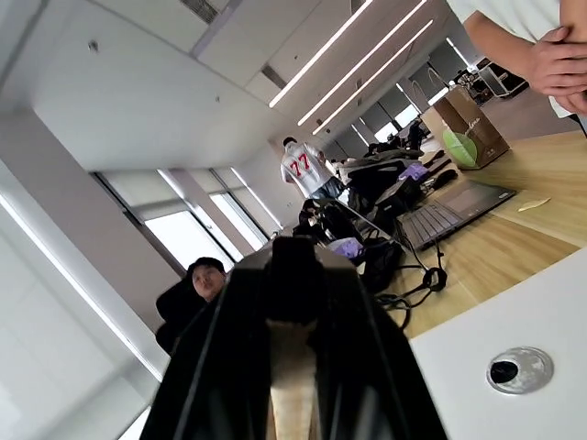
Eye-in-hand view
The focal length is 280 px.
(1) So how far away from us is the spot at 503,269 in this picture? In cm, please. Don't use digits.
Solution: Forty-four centimetres.
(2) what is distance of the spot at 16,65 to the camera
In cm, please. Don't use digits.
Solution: One hundred sixty-three centimetres.
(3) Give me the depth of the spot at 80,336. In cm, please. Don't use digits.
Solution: One hundred sixty-one centimetres.
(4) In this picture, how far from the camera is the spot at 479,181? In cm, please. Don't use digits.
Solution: Eighty-nine centimetres.
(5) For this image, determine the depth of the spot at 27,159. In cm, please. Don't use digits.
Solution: One hundred sixty-nine centimetres.
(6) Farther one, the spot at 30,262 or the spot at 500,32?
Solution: The spot at 30,262.
